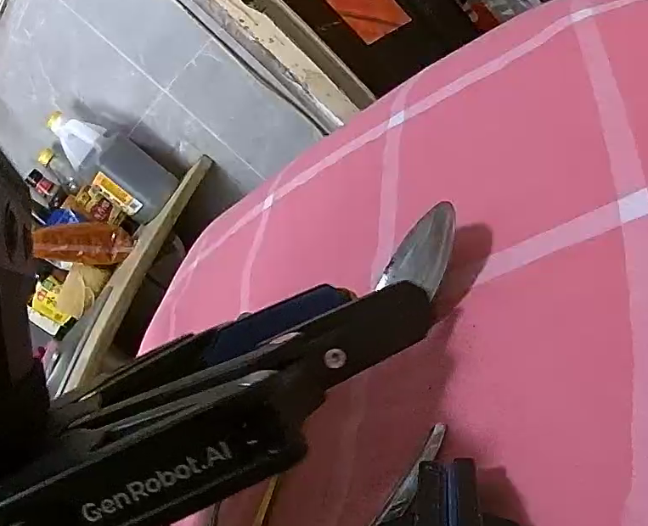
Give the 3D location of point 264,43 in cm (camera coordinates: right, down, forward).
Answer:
(-9.0, -29.5, 66.0)

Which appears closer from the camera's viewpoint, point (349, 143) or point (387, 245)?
point (387, 245)

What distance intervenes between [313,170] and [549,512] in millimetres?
222

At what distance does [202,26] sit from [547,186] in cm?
64.5

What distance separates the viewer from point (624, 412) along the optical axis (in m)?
0.078

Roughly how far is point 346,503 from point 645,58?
15.7 centimetres

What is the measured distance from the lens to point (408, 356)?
142mm

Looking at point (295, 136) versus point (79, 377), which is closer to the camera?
point (79, 377)

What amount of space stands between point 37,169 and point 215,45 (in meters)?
0.505

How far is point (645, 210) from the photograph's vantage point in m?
0.102

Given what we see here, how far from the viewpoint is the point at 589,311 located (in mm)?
100

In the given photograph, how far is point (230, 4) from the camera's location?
0.627m

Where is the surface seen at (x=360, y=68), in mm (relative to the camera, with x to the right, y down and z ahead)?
(42, -285, 728)

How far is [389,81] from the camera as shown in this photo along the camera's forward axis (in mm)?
768

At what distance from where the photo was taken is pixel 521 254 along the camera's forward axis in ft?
0.422

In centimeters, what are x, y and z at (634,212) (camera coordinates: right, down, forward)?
(7.0, -1.4, 10.5)

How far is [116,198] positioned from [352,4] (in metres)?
0.854

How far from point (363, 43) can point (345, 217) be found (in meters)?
0.621

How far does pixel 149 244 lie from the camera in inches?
27.49

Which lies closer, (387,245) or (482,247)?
(482,247)

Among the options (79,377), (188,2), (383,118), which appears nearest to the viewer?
(383,118)

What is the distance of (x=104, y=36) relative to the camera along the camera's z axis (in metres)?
0.687

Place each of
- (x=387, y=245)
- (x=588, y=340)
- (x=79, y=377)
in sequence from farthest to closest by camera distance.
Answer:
1. (x=79, y=377)
2. (x=387, y=245)
3. (x=588, y=340)
